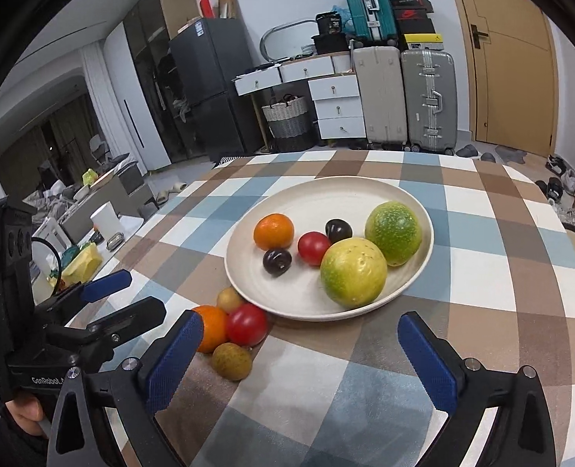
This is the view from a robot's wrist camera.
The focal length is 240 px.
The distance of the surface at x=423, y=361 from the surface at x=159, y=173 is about 413.2 cm.
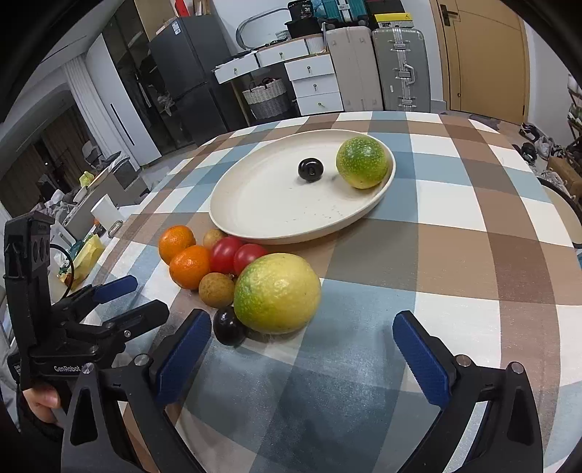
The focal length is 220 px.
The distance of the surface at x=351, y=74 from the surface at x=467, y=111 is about 140.8 cm.
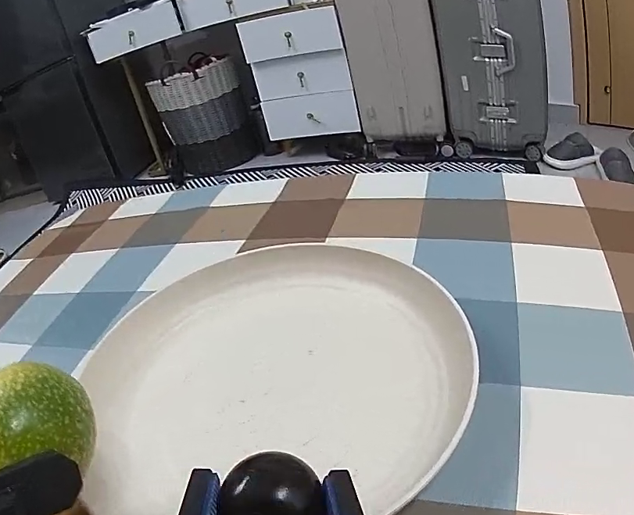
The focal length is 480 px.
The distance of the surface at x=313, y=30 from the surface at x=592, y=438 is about 177.8 cm.
